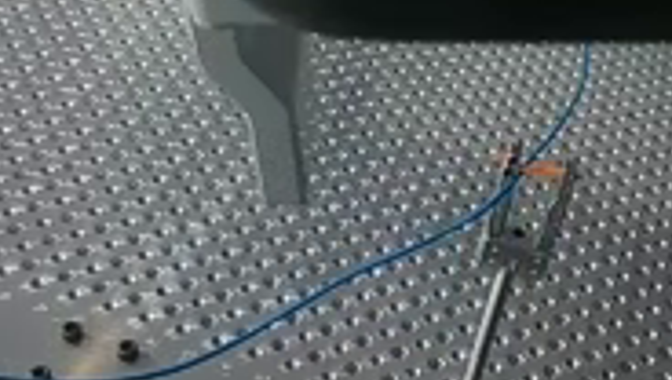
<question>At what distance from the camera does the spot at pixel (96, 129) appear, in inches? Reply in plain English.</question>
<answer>That's 27.4 in.</answer>
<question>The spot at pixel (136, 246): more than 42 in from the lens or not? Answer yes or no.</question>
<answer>no</answer>
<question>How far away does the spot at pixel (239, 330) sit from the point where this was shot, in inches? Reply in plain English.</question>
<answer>Around 23.2 in.</answer>
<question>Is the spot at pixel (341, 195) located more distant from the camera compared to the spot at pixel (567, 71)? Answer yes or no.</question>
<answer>no</answer>
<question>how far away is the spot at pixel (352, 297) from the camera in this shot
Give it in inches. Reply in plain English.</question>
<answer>It's roughly 24.2 in from the lens.</answer>
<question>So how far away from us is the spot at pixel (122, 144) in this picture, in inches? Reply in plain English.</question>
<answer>27.1 in or so.</answer>
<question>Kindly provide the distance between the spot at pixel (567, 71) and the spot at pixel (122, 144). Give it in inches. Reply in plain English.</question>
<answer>13.1 in or so.</answer>
